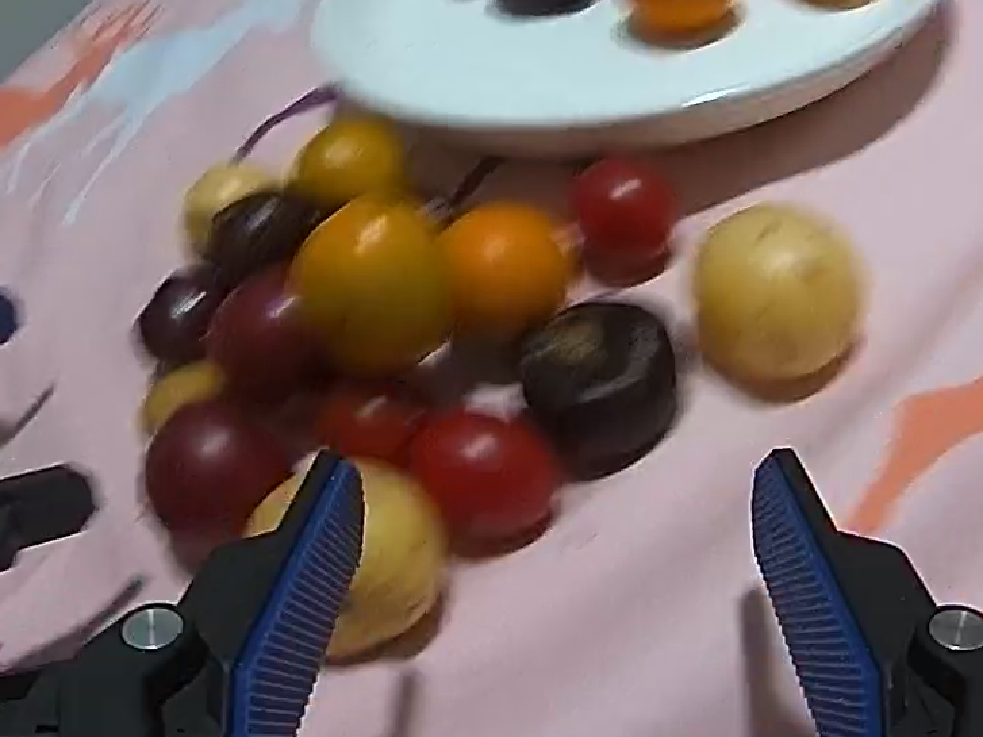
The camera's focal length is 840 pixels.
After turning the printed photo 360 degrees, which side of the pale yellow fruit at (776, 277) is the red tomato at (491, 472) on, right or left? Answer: left
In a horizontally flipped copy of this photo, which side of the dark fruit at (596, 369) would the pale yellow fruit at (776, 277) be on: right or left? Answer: left
